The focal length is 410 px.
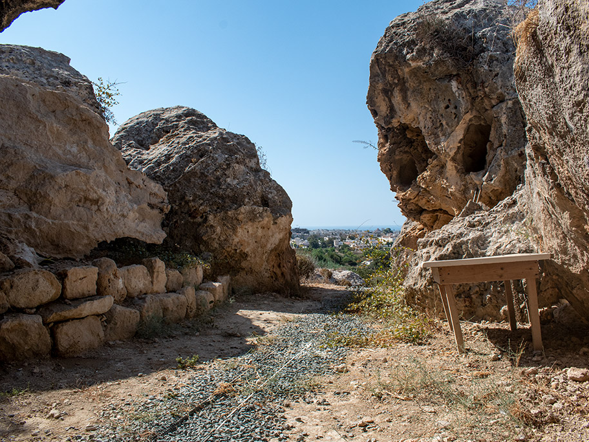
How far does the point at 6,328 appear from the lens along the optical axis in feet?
12.8

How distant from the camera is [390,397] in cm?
320

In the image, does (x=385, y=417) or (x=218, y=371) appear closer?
(x=385, y=417)

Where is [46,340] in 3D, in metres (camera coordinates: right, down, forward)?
(-2.48, 1.19, 4.16)

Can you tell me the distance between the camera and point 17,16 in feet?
17.8

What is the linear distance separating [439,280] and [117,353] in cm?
352

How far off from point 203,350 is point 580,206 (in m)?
4.00

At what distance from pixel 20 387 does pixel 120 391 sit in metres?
0.83

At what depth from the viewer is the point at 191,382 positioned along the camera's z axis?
147 inches

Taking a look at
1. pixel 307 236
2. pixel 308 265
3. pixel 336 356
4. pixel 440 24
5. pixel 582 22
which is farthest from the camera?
pixel 307 236

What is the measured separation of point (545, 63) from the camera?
9.25 feet

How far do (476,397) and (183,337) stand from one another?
144 inches

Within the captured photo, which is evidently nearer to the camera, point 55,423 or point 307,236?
point 55,423

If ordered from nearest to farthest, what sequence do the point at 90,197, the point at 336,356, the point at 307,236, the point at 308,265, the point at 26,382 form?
the point at 26,382 → the point at 336,356 → the point at 90,197 → the point at 308,265 → the point at 307,236

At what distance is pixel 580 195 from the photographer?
279 centimetres

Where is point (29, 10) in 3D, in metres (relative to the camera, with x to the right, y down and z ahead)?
(-3.52, -2.79, 5.53)

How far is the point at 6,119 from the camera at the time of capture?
5443 millimetres

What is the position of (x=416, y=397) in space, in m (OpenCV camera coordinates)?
(0.93, 1.35, 3.11)

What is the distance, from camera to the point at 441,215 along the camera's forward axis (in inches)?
389

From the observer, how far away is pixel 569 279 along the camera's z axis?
11.9ft

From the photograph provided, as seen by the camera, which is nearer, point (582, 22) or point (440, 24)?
point (582, 22)

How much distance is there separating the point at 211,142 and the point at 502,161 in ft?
19.0

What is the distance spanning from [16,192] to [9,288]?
5.40ft
